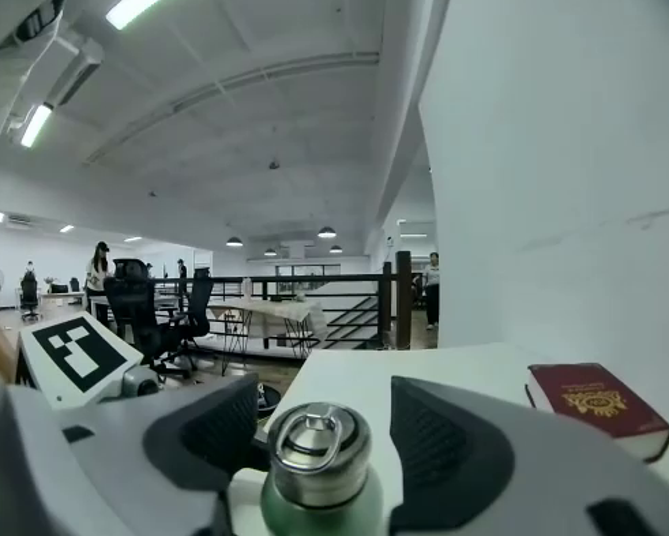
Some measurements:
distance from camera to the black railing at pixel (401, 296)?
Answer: 2272 millimetres
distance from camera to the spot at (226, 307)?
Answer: 1895 millimetres
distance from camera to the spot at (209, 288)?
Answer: 2301 millimetres
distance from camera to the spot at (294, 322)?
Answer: 1937 millimetres
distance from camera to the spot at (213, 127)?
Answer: 2877 millimetres
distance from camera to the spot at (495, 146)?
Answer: 540 millimetres
